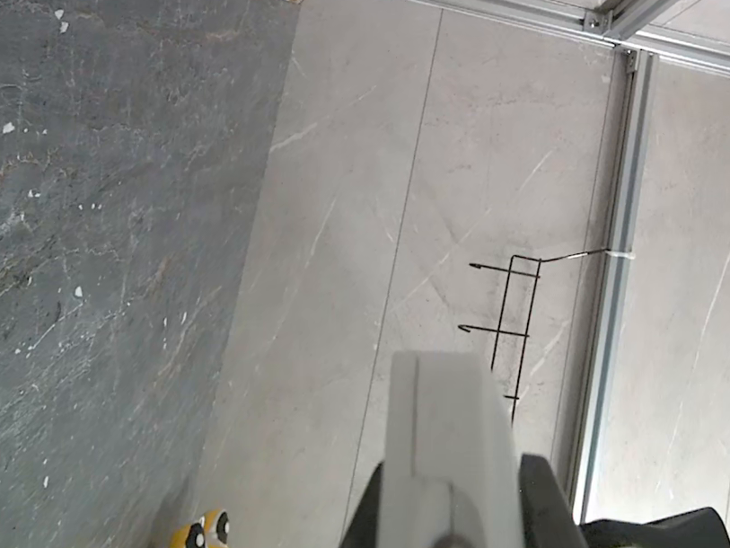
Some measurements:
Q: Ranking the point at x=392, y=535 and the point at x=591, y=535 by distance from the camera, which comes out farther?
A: That's the point at x=591, y=535.
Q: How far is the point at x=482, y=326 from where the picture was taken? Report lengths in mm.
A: Roughly 827mm.
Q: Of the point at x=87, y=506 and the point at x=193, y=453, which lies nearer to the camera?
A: The point at x=87, y=506 is closest.
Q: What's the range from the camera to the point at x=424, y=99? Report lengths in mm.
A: Estimated at 802mm.
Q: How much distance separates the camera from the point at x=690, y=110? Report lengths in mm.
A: Maybe 774mm.
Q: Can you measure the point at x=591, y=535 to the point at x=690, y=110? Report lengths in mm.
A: Just about 796mm.
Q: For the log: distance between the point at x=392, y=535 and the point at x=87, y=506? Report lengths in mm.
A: Just about 470mm.
